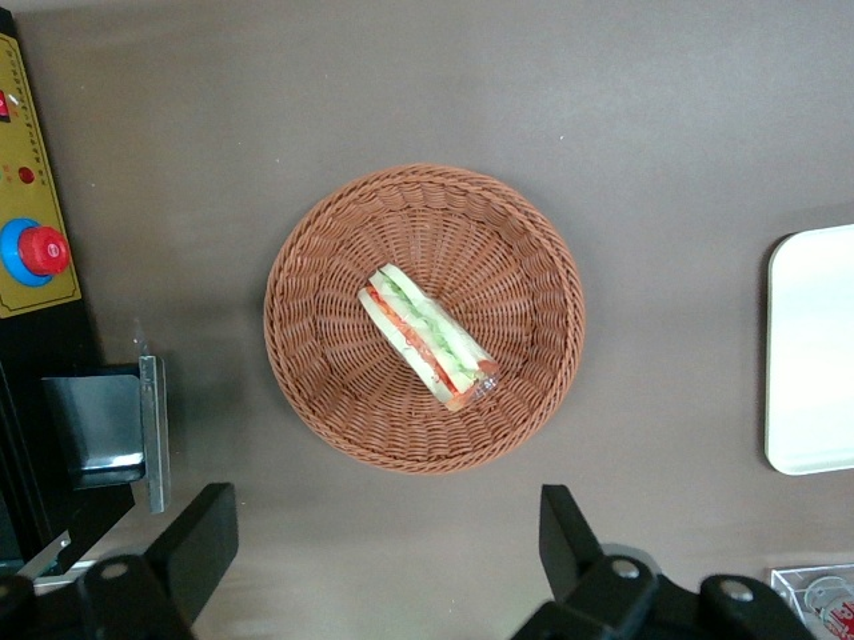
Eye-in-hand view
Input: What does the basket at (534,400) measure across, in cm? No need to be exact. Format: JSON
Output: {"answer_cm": 29}
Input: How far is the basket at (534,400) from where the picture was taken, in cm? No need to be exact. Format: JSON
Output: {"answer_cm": 50}
